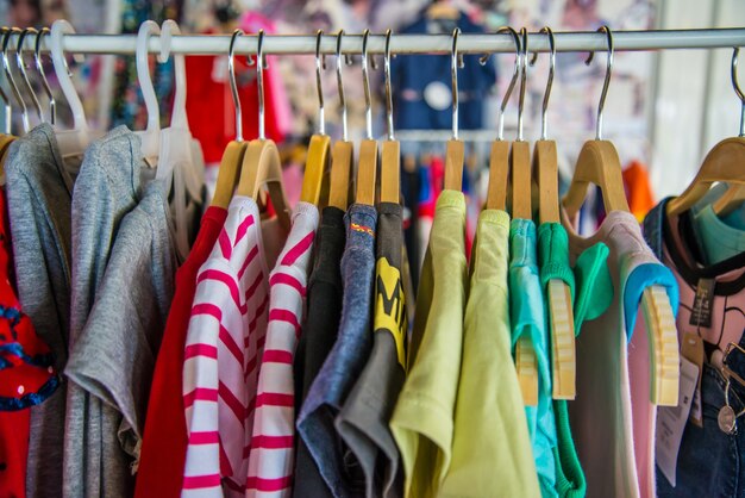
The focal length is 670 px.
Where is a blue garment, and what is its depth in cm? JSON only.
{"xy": [439, 73], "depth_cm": 106.1}
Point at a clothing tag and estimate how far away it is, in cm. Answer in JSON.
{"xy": [675, 422], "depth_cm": 45.3}
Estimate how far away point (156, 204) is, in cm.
39.6
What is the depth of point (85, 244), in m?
0.36
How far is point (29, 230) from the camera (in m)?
0.38
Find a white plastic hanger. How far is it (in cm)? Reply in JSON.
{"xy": [179, 155], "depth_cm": 45.8}
